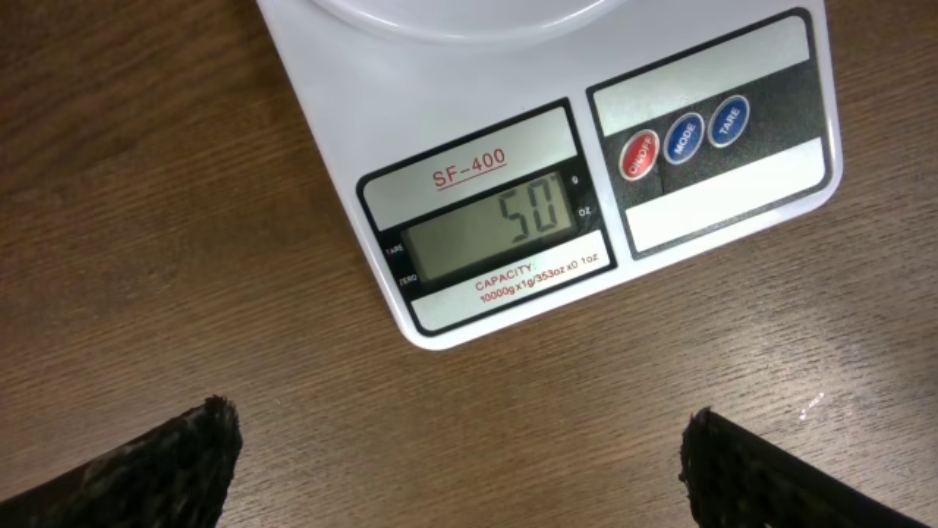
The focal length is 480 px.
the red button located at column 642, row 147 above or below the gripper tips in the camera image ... above
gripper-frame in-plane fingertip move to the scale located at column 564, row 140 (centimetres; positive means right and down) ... +3.0, -4.3
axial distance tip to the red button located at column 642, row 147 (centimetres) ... 7.7
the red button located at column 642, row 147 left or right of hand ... right
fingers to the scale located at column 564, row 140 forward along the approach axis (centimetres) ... 7.6
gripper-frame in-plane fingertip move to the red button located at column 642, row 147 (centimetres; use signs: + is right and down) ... +5.4, -4.0
